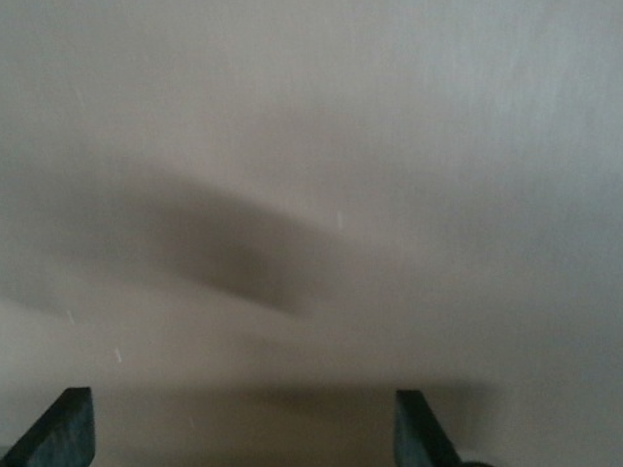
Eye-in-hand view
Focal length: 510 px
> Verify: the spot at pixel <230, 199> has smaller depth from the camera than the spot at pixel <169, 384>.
yep
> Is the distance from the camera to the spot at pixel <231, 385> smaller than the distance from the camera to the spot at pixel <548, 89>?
nope
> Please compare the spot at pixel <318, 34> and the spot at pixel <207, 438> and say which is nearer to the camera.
spot at pixel <318, 34>
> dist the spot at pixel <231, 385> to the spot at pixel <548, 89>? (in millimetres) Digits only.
169
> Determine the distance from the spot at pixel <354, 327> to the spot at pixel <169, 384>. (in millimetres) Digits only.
83
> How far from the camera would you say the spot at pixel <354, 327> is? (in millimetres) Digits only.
213
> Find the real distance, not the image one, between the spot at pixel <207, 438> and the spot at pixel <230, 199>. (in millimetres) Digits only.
117
